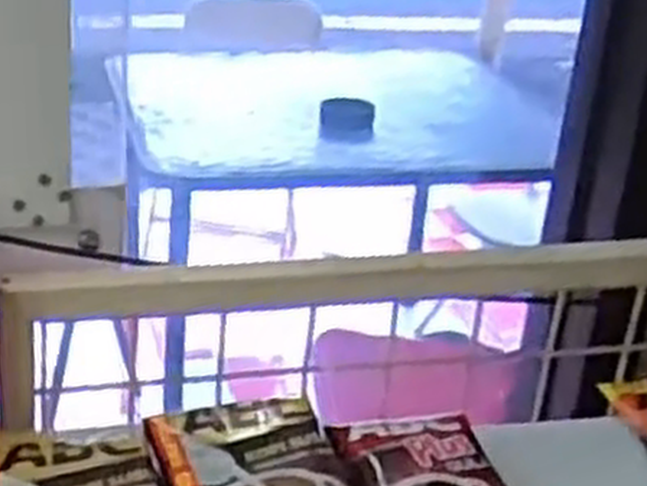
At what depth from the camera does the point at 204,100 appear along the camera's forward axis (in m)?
2.407

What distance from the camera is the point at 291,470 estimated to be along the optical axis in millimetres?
518

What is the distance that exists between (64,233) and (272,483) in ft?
0.573

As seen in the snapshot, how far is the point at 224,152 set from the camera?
6.873ft

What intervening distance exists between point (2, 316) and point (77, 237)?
69 millimetres

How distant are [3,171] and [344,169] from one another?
1725 millimetres

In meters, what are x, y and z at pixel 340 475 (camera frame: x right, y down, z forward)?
(0.006, 0.107, 0.527)

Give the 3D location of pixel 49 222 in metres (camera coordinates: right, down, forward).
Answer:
(-0.144, -0.011, 0.573)

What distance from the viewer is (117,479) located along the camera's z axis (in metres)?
0.509

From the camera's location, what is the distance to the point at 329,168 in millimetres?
2270

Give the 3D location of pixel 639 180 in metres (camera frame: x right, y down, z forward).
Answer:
(0.177, -0.037, 0.679)

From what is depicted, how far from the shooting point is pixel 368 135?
7.655 feet

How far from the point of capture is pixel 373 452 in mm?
562

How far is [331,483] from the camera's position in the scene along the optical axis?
0.519m

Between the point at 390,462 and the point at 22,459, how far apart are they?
17.9 cm

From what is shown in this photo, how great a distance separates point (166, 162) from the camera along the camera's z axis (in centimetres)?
205.5
